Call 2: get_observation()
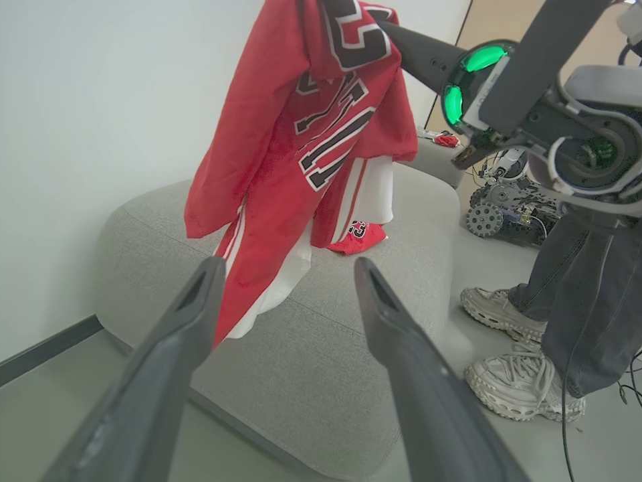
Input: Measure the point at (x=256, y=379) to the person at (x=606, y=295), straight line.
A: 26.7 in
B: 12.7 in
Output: A
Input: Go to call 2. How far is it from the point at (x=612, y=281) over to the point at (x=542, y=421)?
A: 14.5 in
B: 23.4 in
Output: A
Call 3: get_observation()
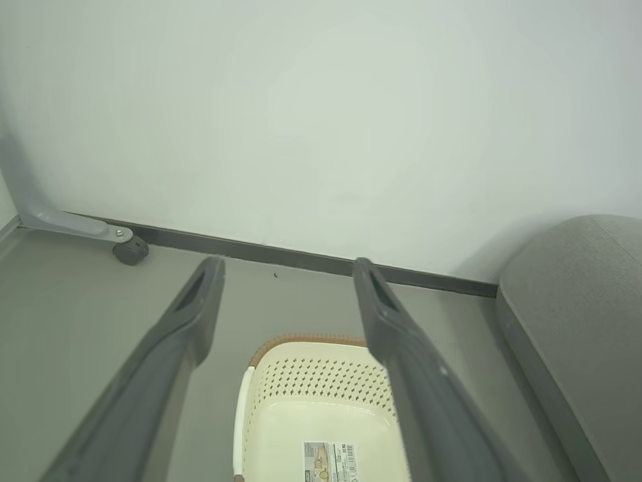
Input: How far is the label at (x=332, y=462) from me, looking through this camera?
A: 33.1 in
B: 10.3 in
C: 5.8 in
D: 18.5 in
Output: D
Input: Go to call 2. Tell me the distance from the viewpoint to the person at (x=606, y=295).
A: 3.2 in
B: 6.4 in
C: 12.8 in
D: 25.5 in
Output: D
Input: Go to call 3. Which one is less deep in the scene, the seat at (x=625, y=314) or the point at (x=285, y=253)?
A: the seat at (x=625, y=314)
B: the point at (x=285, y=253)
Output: A
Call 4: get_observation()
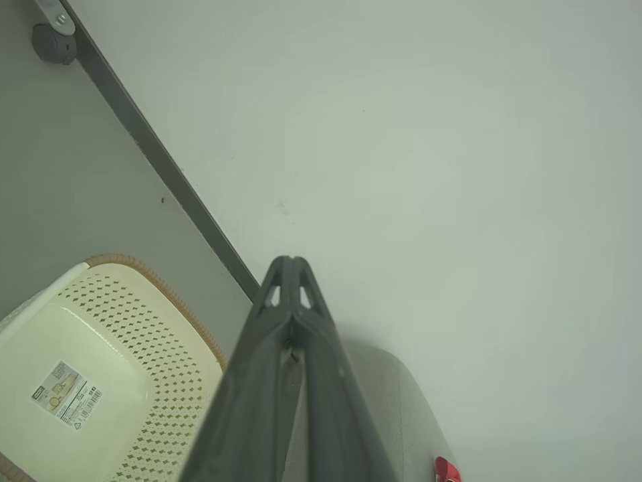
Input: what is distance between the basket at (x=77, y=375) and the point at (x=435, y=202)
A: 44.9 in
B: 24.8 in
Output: B
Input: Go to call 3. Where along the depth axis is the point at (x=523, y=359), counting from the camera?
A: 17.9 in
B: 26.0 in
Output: B
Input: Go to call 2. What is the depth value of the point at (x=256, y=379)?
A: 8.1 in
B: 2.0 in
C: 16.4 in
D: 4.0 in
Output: C
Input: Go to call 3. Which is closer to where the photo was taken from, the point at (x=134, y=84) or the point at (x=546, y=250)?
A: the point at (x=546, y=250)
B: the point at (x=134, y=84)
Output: B
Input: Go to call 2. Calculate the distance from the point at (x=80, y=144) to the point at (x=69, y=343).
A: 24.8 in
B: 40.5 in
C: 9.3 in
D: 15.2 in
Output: D
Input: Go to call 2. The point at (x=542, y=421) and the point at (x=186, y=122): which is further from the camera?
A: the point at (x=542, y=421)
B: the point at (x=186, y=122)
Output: A
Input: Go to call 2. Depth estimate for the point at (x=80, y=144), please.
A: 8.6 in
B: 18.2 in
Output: B
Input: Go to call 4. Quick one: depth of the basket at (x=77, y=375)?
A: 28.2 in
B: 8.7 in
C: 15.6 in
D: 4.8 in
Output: C
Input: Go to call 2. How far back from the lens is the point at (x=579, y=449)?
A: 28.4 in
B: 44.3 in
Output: A
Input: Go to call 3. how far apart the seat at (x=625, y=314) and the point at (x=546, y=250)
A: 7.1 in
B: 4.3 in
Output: A
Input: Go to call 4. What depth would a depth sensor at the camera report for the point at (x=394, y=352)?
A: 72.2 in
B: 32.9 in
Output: B
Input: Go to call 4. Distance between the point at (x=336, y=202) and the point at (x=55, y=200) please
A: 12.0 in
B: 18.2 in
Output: B
